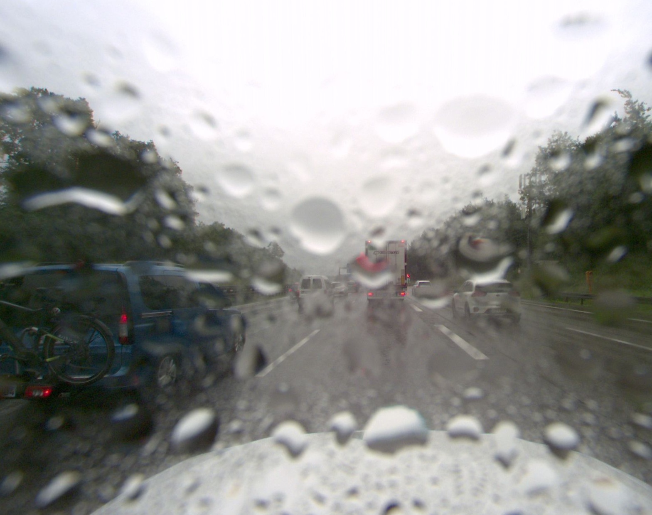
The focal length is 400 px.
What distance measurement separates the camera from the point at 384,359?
24068 mm

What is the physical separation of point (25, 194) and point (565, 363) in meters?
66.5

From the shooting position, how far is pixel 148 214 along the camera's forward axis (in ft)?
248

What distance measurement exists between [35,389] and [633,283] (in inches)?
1044

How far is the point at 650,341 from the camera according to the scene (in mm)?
8448

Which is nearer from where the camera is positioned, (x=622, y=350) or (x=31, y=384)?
(x=31, y=384)

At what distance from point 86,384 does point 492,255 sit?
221 feet

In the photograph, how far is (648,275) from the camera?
2036 cm

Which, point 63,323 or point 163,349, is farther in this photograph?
point 163,349

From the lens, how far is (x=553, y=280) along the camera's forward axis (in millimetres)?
32678

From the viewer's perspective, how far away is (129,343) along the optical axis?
14.5 ft

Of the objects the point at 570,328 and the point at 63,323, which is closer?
the point at 63,323

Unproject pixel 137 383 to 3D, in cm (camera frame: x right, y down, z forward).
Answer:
(-205, 140, 476)

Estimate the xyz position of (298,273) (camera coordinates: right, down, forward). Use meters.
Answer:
(-1.35, 0.91, 23.57)

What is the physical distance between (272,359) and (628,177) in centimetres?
2880

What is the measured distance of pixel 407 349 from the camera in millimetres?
24066

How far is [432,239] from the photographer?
2421 centimetres

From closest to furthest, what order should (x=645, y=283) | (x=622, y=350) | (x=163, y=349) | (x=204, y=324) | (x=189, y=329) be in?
(x=163, y=349) < (x=189, y=329) < (x=204, y=324) < (x=622, y=350) < (x=645, y=283)

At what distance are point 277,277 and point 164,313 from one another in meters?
17.7

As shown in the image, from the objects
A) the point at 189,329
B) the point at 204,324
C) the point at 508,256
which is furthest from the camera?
the point at 508,256

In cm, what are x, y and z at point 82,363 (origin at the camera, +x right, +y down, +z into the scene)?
(-236, 105, 433)

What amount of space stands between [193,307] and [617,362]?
706cm

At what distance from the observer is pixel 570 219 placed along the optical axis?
33828mm
